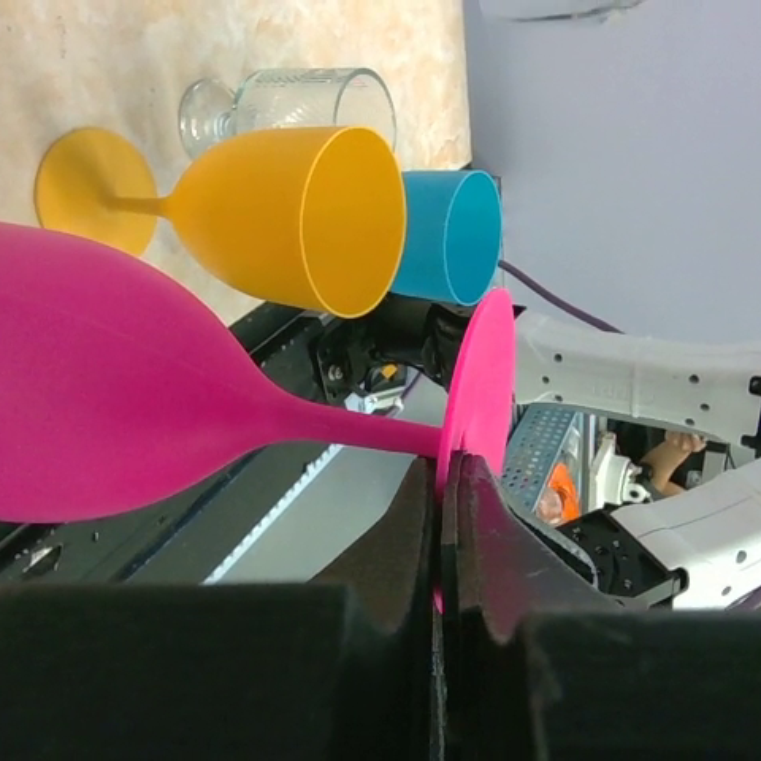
Before the grasp: does the yellow cup at (287, 202) fit within a 30 mm grip aperture? Reply YES or NO. NO.
Quick question, how long is the yellow cup at (287, 202) (mm)? 105 mm.
Give the depth of the yellow cup at (287, 202) relative to the camera. Answer in mm. 268 mm.
